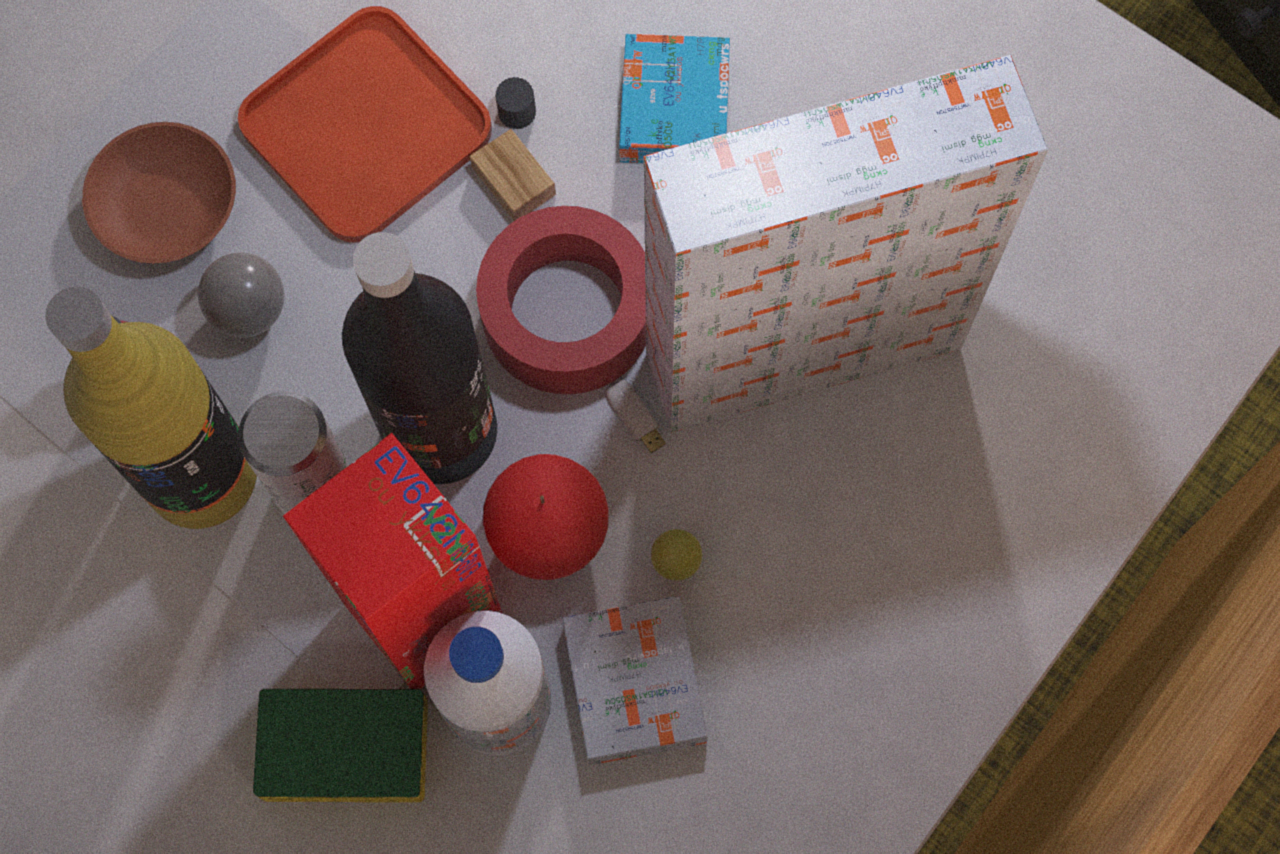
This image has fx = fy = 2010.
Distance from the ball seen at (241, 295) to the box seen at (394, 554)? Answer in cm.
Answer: 31 centimetres.
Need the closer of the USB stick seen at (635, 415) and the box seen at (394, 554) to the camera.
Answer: The box.
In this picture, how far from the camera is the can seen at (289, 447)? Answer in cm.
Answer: 119 centimetres.
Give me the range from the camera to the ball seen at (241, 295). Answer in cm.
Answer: 131 centimetres.
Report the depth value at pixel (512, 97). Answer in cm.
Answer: 138 centimetres.
